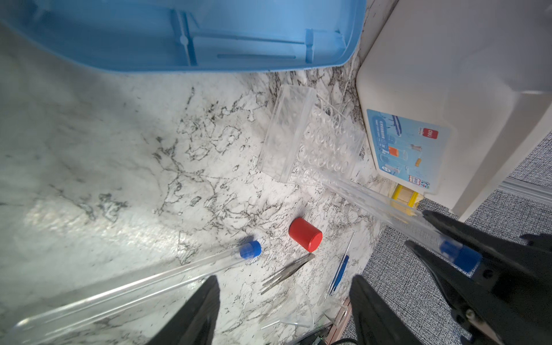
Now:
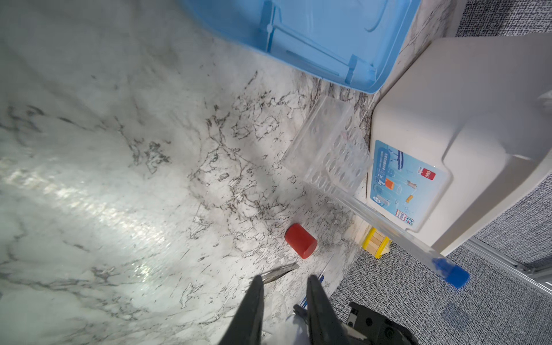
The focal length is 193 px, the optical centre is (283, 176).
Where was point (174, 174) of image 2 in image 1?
[138, 215]
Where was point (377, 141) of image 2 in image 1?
[368, 111]
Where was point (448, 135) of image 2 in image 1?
[440, 87]
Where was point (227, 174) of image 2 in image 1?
[198, 197]
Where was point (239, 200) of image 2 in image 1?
[222, 216]
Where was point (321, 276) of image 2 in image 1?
[345, 256]
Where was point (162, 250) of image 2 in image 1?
[156, 284]
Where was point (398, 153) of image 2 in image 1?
[393, 117]
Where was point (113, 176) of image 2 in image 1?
[73, 237]
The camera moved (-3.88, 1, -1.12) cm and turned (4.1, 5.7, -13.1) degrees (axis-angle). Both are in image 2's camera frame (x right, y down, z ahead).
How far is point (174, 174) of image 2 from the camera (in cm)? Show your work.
Match in image 1: (138, 215)
Lens distortion: small
Without the rotation = (138, 215) rotated by (-4.1, -5.7, 13.1) degrees = (96, 194)
Parallax in x = 96 - 174 = -78 px
Pixels from centre = 96 - 283 = -187 px
Depth = (focal length * move right - pixels from centre * move ahead) / parallax = (193 * (-3.88) - (-187) * (-1.12)) / (-78) = (-748.84 - 209.44) / (-78) = -958.28 / (-78) = 12.3 cm
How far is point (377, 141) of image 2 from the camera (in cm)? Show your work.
Match in image 1: (368, 111)
Lens distortion: small
Without the rotation = (368, 111) rotated by (-4.1, -5.7, 13.1) degrees = (355, 146)
Parallax in x = 355 - 377 = -22 px
Pixels from centre = 355 - 283 = 72 px
Depth = (focal length * move right - pixels from centre * move ahead) / parallax = (193 * (-3.88) - 72 * (-1.12)) / (-22) = (-748.84 - (-80.64)) / (-22) = -668.2 / (-22) = 30.4 cm
